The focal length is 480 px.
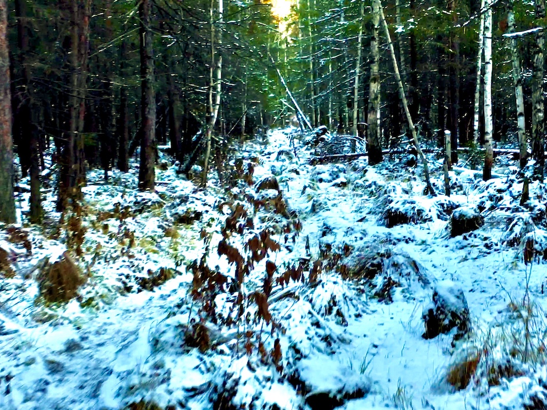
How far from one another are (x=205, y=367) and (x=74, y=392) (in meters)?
1.10

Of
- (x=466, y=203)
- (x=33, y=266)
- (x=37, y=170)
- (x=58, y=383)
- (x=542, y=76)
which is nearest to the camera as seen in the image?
(x=58, y=383)

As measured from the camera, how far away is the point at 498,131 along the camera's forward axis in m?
29.2

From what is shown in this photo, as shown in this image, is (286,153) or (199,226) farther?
(286,153)

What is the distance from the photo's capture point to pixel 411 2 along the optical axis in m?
16.9

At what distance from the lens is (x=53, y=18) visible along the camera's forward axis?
35.7 feet

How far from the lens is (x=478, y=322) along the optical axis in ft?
17.1

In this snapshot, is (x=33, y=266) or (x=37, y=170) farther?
(x=37, y=170)

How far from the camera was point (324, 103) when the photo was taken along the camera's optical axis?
132 ft

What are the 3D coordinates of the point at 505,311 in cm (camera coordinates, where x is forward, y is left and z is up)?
(541, -266, -123)

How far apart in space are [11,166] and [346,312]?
18.6 ft

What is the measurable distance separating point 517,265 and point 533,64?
8.81 metres

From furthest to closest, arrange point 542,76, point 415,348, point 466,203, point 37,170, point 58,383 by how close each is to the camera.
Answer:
point 542,76 > point 466,203 > point 37,170 > point 415,348 > point 58,383

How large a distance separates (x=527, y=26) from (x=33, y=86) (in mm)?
13182

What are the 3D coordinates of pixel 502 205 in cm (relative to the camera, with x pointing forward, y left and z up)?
(934, -455, -1)

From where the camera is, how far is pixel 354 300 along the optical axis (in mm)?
6150

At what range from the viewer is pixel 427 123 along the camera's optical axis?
76.2 feet

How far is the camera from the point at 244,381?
13.2 ft

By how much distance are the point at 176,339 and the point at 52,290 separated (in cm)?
215

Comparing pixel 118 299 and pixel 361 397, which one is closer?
pixel 361 397

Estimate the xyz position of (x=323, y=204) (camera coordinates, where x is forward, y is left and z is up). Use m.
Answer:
(12.08, -1.27, 0.01)

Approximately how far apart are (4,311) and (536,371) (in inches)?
207

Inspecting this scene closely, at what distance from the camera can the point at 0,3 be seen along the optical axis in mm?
7355
